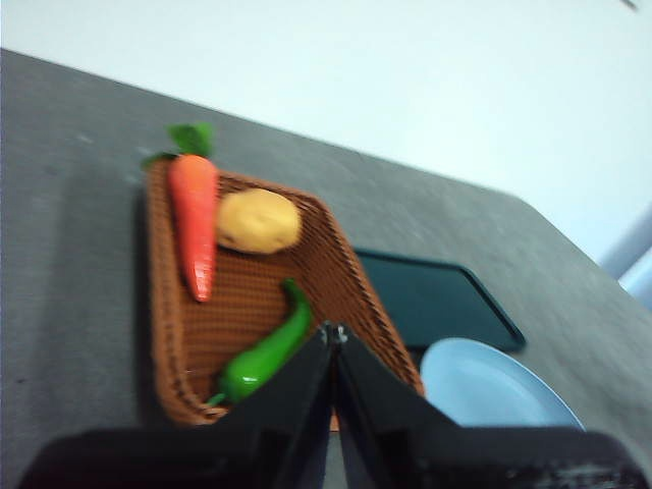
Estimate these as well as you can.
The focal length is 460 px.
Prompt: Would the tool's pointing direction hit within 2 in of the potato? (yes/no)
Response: No

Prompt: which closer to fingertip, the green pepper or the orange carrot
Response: green pepper

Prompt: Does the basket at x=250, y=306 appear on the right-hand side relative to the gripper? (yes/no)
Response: No

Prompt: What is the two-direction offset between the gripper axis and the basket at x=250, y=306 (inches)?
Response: left 3.0 / down 4.9

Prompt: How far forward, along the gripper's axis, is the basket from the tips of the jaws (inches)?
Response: 10.0

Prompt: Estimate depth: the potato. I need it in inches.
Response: 17.2

